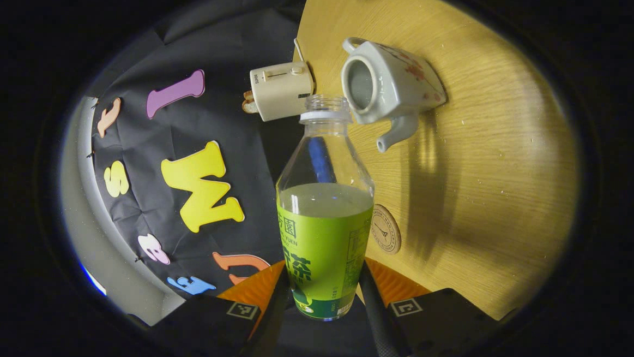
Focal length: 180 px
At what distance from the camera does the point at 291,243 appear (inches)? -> 3.5 in.
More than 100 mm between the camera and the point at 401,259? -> Yes.
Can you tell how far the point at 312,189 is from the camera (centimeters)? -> 8.5 cm.
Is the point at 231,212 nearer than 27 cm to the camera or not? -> No.
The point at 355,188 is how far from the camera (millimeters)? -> 88 mm.
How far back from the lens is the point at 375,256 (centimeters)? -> 40.7 cm.
